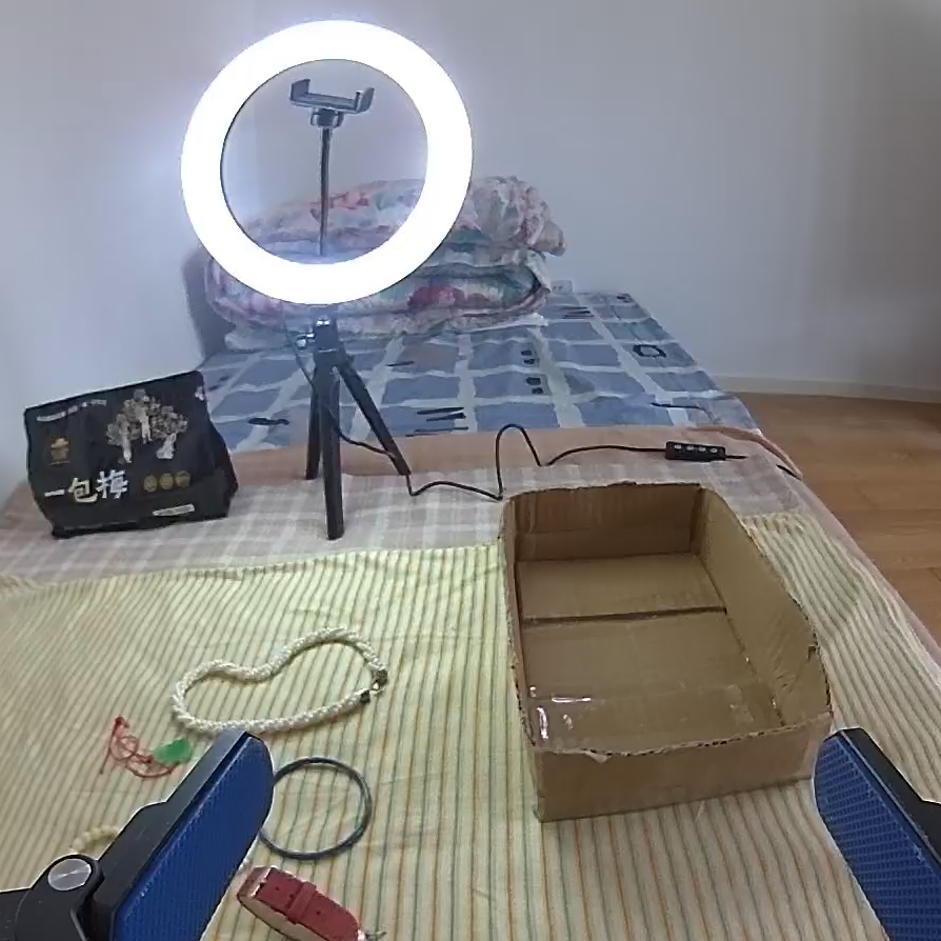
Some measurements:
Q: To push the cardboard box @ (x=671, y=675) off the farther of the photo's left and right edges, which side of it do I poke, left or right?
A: right
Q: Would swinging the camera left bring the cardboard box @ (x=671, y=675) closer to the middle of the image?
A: no
